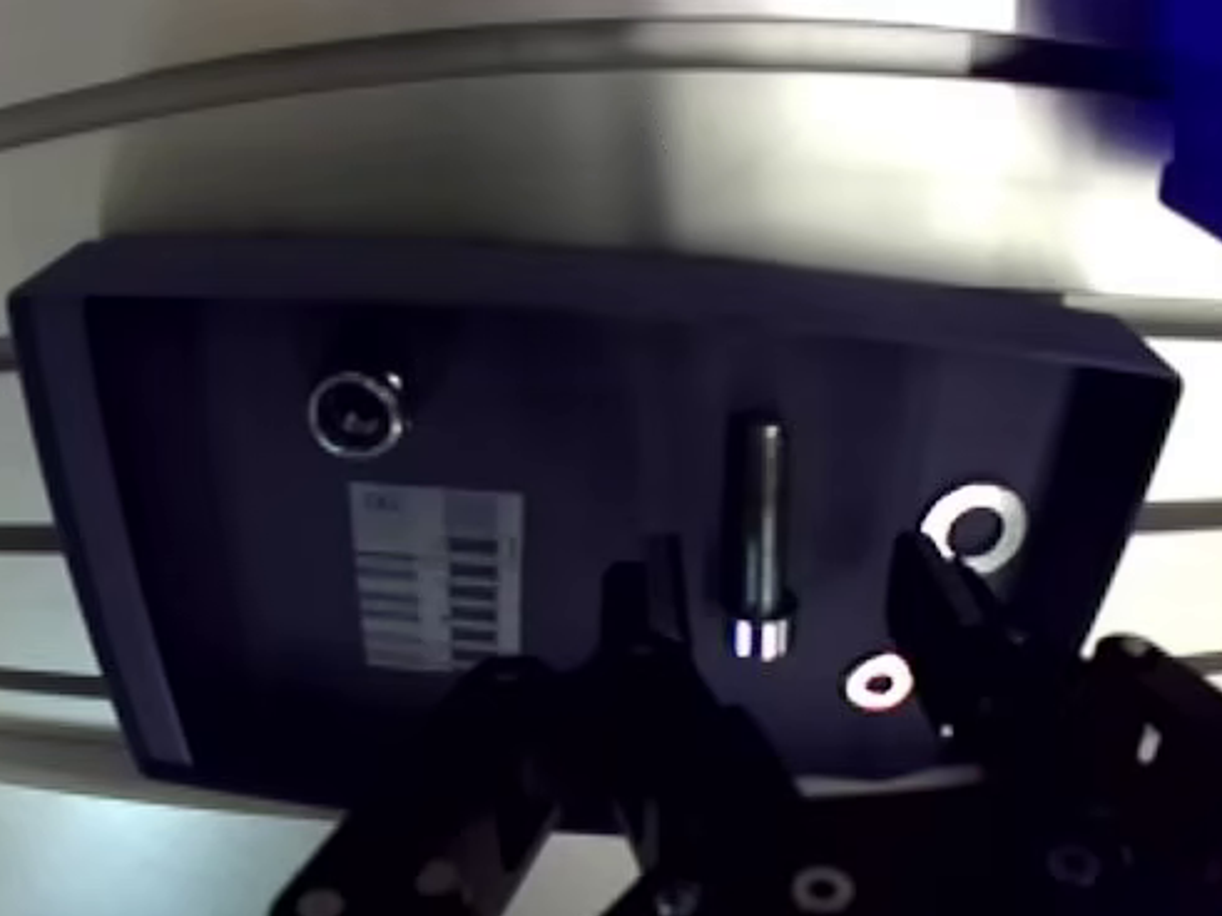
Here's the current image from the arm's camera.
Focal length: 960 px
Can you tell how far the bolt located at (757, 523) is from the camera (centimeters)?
18.1 centimeters

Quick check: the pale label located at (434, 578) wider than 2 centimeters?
yes

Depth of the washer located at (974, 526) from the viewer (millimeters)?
192 millimeters

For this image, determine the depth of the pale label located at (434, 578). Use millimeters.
201 millimeters

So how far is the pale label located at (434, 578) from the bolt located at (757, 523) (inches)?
2.8 inches

